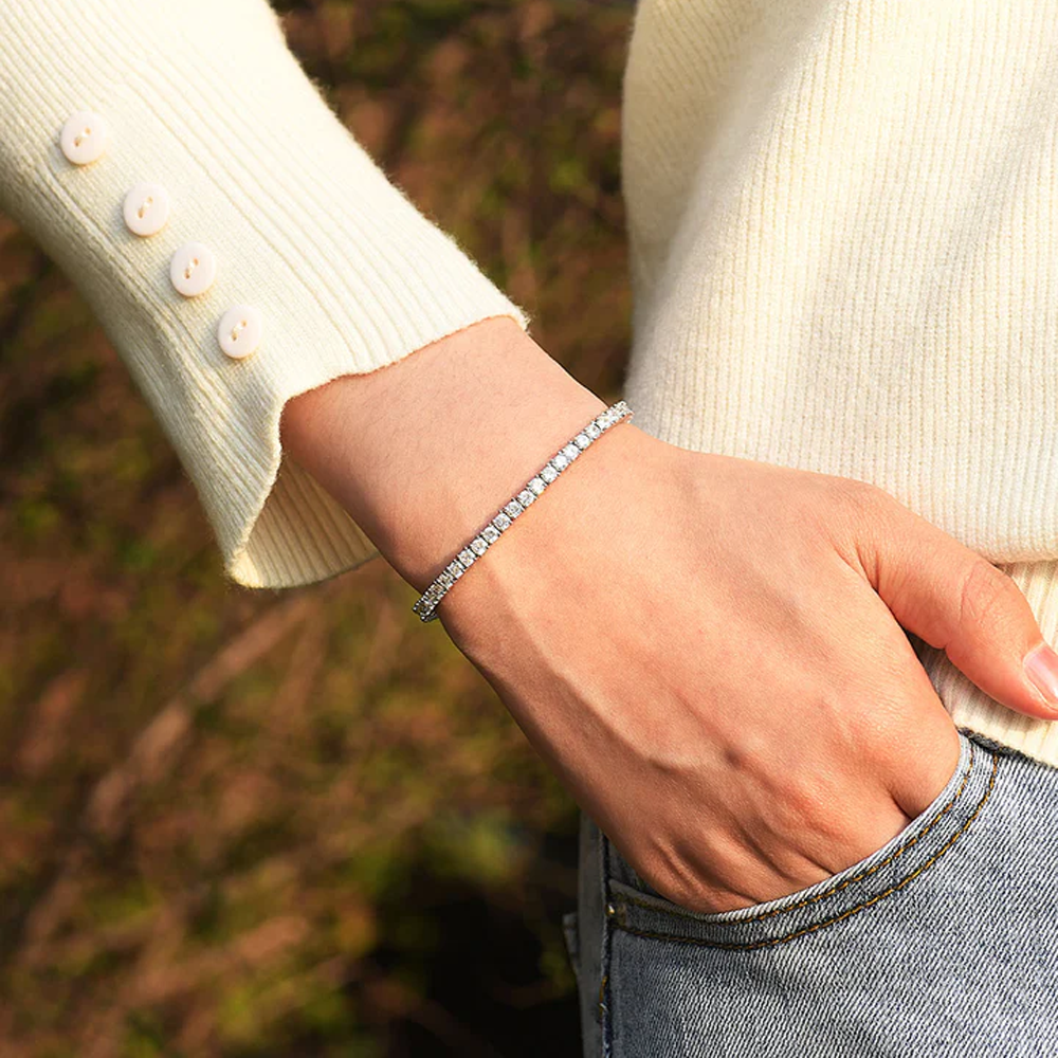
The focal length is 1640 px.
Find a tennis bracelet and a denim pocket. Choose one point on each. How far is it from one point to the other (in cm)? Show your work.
Tennis bracelet: at (515, 508), depth ~ 32.9 cm
Denim pocket: at (824, 892), depth ~ 32.5 cm
Difference across the image ~ 9.8 cm
Depth difference = 32.9 - 32.5 = 0.4 cm
Total distance = sqrt(difference across the image**2 + depth difference**2) = sqrt(9.8**2 + 0.4**2) = 9.8 cm
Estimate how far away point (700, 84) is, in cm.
41.1
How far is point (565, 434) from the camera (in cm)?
33.5
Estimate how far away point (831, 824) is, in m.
0.322
